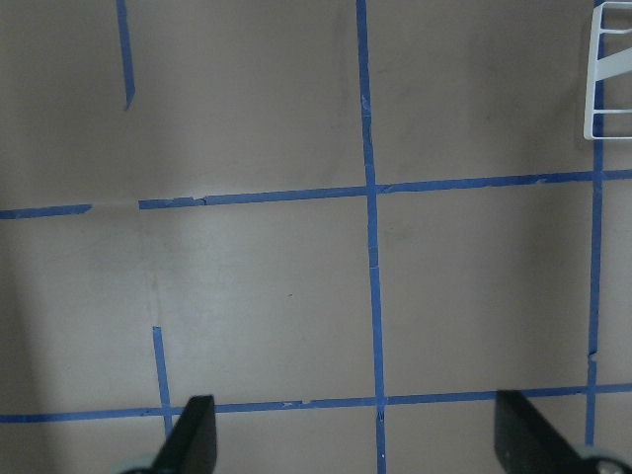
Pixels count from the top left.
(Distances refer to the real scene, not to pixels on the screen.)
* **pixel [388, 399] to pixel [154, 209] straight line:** 33.4 centimetres
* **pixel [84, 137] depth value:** 48.6 centimetres
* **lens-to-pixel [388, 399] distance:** 51.9 centimetres
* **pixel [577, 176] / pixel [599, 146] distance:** 3.7 centimetres
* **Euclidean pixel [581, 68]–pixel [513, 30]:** 8.0 centimetres
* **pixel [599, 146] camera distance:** 47.3 centimetres
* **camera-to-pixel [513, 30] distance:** 45.9 centimetres
